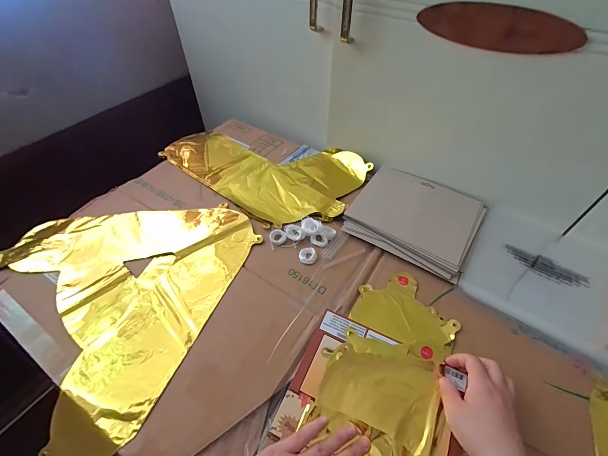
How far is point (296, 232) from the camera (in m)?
0.503
